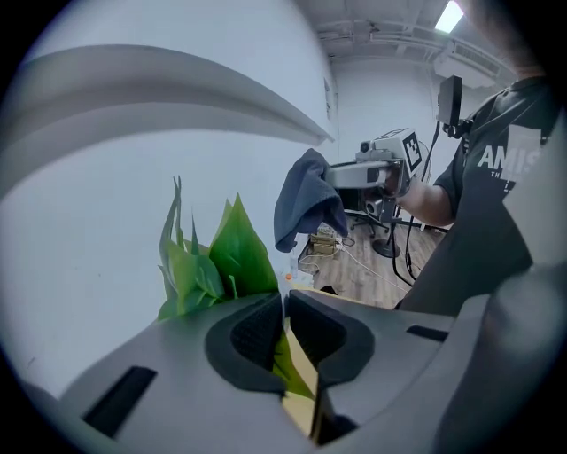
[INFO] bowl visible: False
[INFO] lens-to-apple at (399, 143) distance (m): No apple in this image
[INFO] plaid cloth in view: False
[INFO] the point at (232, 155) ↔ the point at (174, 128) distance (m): 0.262
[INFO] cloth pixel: (305, 199)
